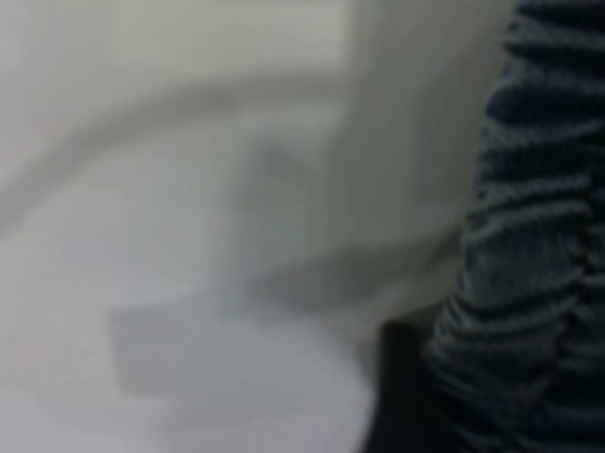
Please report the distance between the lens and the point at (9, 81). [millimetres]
93 mm
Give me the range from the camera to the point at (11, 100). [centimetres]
9.4 cm
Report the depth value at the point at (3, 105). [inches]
3.7 in
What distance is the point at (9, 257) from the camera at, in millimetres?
103 mm
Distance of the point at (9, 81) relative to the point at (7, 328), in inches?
1.7 in
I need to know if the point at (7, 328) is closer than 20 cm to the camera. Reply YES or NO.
YES
